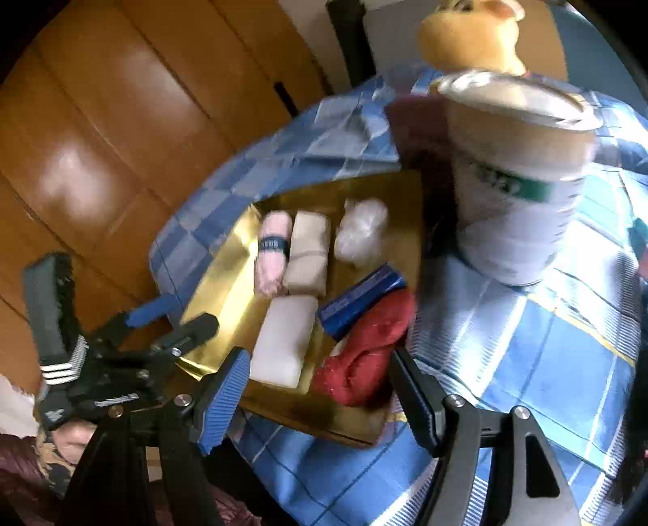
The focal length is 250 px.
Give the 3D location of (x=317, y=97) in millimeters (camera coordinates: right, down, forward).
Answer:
(-8, -1048, 1122)

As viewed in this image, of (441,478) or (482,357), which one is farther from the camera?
(482,357)

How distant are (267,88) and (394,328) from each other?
128.6 cm

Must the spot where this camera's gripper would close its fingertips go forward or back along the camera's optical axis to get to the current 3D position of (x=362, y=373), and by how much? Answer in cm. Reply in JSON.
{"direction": "forward", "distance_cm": 3.2}

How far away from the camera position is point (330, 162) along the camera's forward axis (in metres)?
0.44

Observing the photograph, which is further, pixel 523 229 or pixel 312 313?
pixel 312 313

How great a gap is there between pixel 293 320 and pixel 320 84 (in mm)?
1447

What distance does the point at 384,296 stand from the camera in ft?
0.59

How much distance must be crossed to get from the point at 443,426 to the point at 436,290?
0.559 feet

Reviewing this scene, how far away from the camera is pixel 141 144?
66.7cm

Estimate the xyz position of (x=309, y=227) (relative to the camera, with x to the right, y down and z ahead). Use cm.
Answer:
(-1.1, -6.8, 30.0)

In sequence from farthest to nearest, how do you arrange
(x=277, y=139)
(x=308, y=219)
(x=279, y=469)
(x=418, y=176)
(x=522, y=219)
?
1. (x=277, y=139)
2. (x=308, y=219)
3. (x=418, y=176)
4. (x=279, y=469)
5. (x=522, y=219)

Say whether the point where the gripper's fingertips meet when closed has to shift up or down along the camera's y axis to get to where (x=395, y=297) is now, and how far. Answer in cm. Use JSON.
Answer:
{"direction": "up", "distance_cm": 2.6}

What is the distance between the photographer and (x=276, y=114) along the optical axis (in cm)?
102.3

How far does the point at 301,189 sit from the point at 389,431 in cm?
31.6

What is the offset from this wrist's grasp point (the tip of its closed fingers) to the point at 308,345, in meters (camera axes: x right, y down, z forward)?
(-0.011, 0.028, 0.119)

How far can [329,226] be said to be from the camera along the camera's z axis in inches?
12.26

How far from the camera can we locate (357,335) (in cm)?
17.1

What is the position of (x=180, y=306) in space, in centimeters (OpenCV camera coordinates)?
(-26.2, 4.4, 41.9)

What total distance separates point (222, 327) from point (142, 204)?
0.80 meters

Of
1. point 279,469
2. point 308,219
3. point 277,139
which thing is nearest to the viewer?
point 279,469

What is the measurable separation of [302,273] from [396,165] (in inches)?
9.26

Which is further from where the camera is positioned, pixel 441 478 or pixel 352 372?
pixel 352 372

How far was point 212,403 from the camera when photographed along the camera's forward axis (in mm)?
71

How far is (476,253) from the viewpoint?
0.641ft

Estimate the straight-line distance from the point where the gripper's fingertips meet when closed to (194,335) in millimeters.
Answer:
84

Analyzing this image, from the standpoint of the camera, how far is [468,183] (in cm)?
15.3
